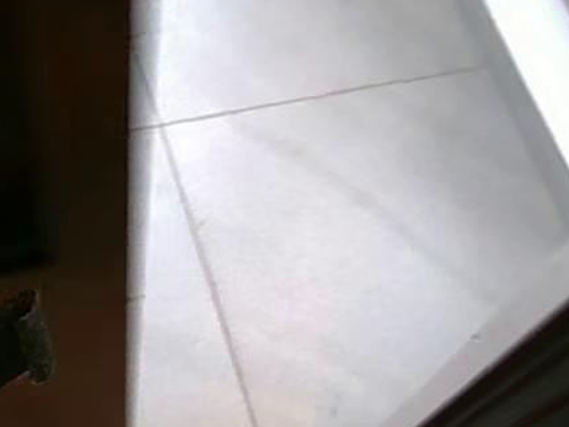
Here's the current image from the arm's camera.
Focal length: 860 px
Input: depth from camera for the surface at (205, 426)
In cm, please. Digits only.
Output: 122.0
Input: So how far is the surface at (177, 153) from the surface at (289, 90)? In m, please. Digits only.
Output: 0.244
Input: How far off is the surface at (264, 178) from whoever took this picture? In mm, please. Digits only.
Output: 1434
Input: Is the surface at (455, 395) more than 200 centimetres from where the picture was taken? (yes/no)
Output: no
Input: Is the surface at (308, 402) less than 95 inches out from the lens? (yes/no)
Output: yes
